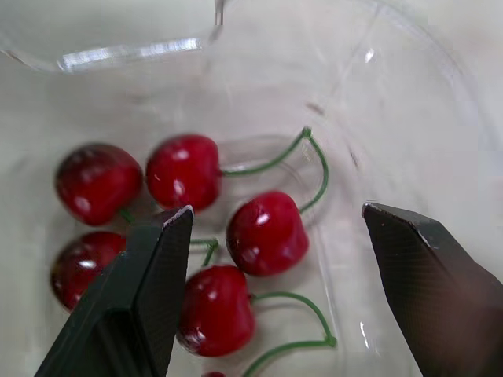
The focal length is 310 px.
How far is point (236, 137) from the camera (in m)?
0.140
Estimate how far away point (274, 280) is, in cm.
12.9
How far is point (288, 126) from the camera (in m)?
0.138
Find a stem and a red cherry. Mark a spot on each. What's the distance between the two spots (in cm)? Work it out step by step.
Stem: at (331, 342), depth ≈ 12.3 cm
Red cherry: at (98, 178), depth ≈ 11.5 cm
Difference in the image plane ≈ 11.1 cm
Depth difference = 12.3 - 11.5 = 0.8 cm
Total distance = √(difference in the image plane² + depth difference²) = √(11.1² + 0.8²) = 11.1 cm
